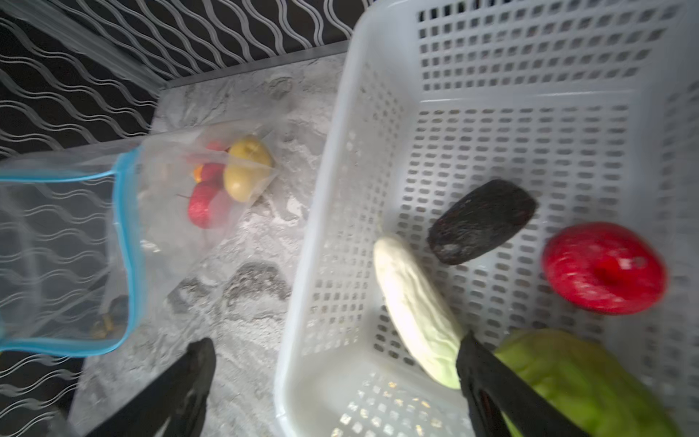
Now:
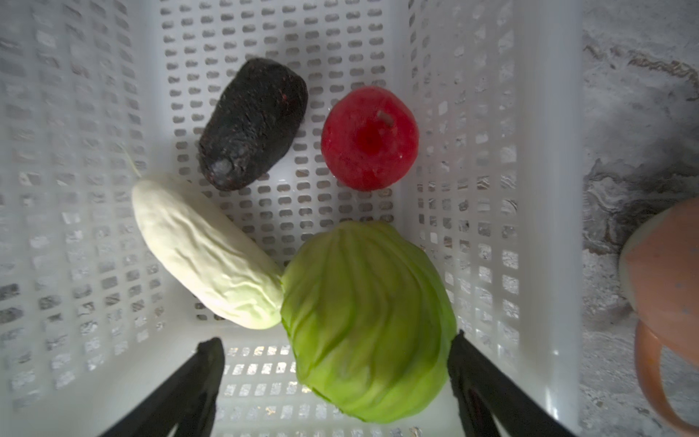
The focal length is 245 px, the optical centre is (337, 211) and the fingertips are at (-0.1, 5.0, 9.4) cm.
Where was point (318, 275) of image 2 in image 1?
[549, 370]
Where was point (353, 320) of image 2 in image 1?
[596, 424]
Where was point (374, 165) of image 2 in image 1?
[609, 294]
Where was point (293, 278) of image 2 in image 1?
[517, 361]
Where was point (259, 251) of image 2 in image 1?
[453, 317]
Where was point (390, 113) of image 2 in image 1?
[640, 256]
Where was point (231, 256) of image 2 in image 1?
[440, 315]
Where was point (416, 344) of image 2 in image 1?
out of view
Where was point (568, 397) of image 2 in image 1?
out of view
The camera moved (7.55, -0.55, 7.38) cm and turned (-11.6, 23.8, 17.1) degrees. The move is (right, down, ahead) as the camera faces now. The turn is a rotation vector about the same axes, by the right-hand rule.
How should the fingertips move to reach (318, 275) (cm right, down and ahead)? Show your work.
Same point in image 1: (549, 370)
Lens distortion: small
Without the rotation = (549, 370) rotated by (11.6, -23.8, -17.1) degrees = (424, 246)
Disparity in x = 424 - 318 = 106 px
Pixels from centre = 424 - 337 = 87 px
Depth = (focal length * move right - pixels from centre * move ahead) / disparity = (245 * 7.55 - 87 * 7.38) / 106 = (1849.75 - 642.06) / 106 = 1207.69 / 106 = 11.4 cm
Right of the camera ≈ -0.9 cm
Down from the camera ≈ 2.8 cm
Offset = (right, down, depth) - fingertips = (-0.9, 2.8, 11.4) - (-0.1, 5.0, 9.4) = (-0.8, -2.2, 2.0) cm
Between the fingers? no
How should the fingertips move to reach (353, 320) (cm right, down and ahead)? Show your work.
Same point in image 1: (596, 424)
Lens distortion: small
Without the rotation = (596, 424) rotated by (11.6, -23.8, -17.1) degrees = (453, 266)
Disparity in x = 453 - 353 = 100 px
Pixels from centre = 453 - 337 = 116 px
Depth = (focal length * move right - pixels from centre * move ahead) / disparity = (245 * 7.55 - 116 * 7.38) / 100 = (1849.75 - 856.08) / 100 = 993.67 / 100 = 9.9 cm
Right of the camera ≈ 0.7 cm
Down from the camera ≈ 4.2 cm
Offset = (right, down, depth) - fingertips = (0.7, 4.2, 9.9) - (-0.1, 5.0, 9.4) = (0.8, -0.8, 0.5) cm
Between the fingers? maybe
